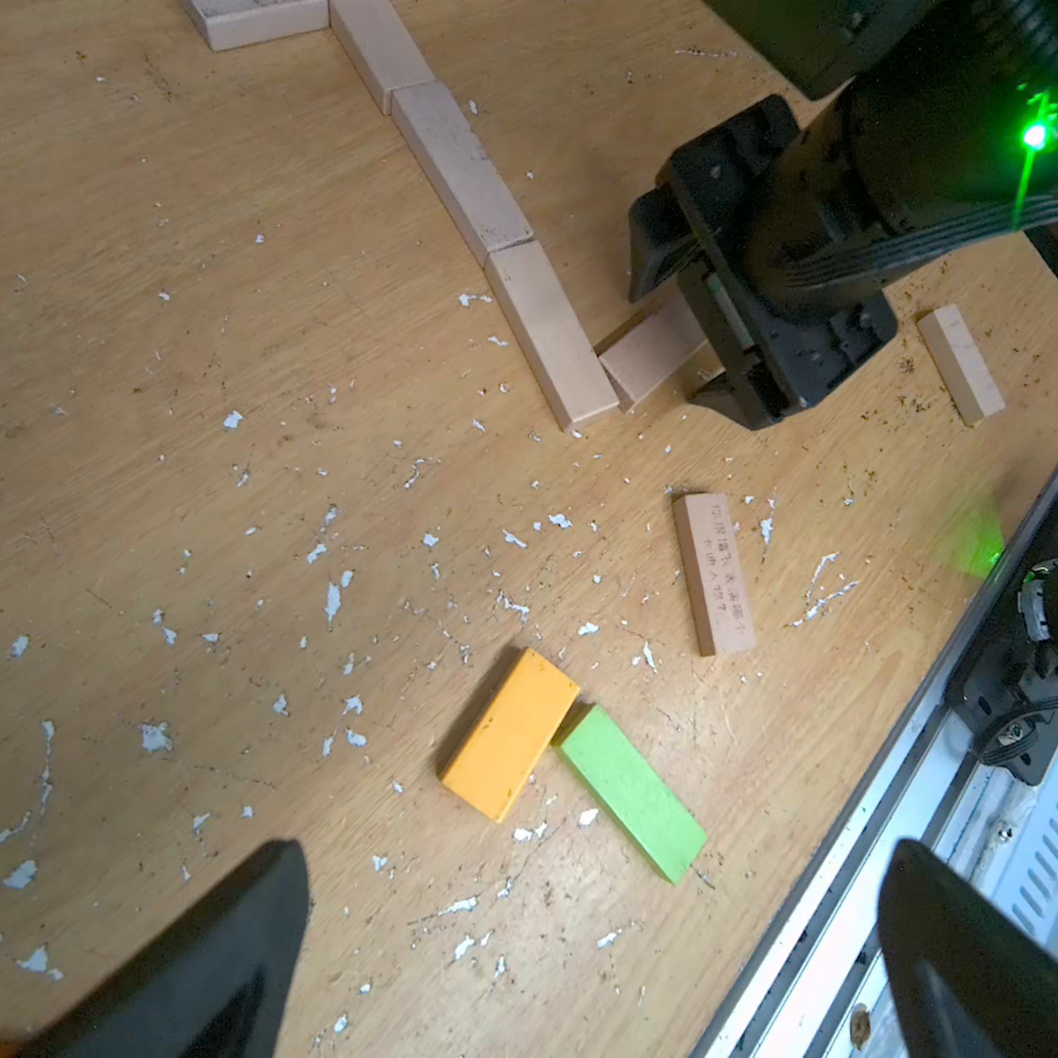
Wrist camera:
The yellow block near [492, 765] has a width of 28 millimeters.
Along the camera's viewing axis, the green block near [598, 751] is 253 millimeters out.
Along the camera's viewing axis, the yellow block near [492, 765] is 235 millimeters out.
The real-world distance between the yellow block near [492, 765] and the green block near [598, 751] is approximately 46 millimeters.
